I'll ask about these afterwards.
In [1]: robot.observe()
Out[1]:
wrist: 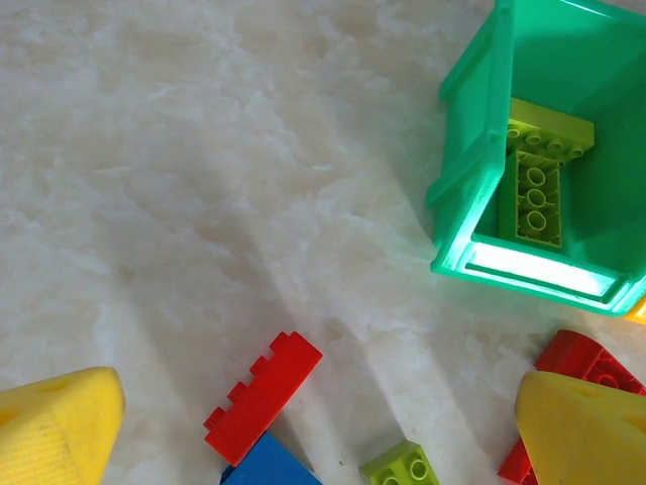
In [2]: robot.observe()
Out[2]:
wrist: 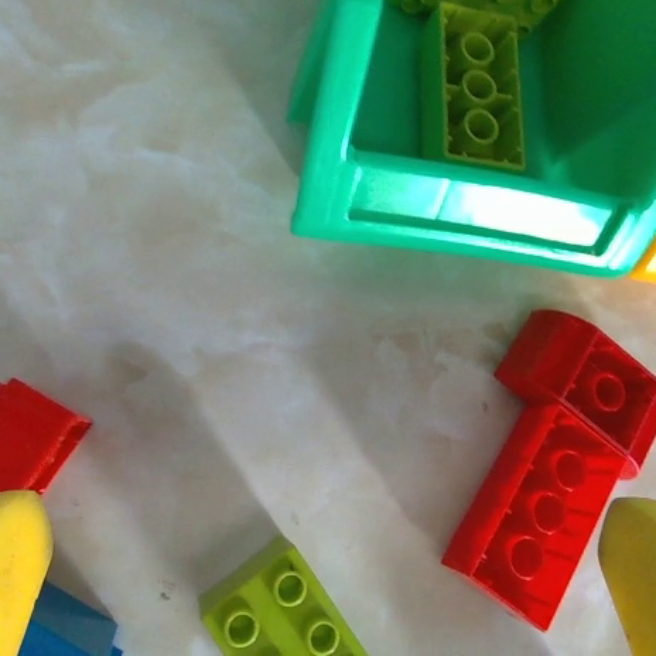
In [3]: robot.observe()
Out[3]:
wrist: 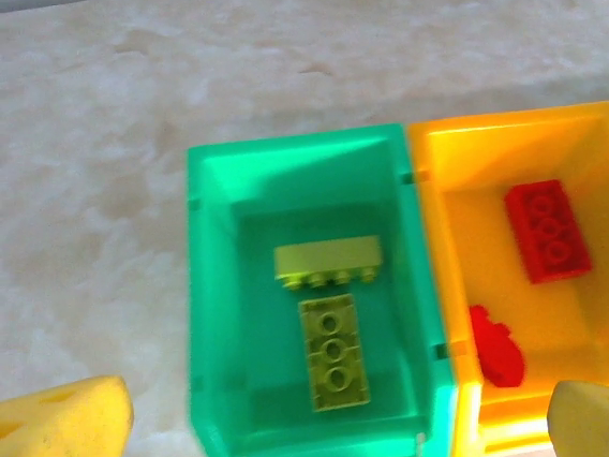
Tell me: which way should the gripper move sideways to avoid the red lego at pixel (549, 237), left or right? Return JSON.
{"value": "left"}
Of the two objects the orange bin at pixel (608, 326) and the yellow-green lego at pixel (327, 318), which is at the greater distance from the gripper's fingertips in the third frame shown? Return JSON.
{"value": "orange bin"}
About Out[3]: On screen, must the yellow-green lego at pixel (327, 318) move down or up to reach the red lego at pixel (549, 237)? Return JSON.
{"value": "up"}
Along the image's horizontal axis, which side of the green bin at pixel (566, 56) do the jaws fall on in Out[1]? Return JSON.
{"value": "left"}
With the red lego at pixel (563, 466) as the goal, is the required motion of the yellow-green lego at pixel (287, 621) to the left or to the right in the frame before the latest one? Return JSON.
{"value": "right"}
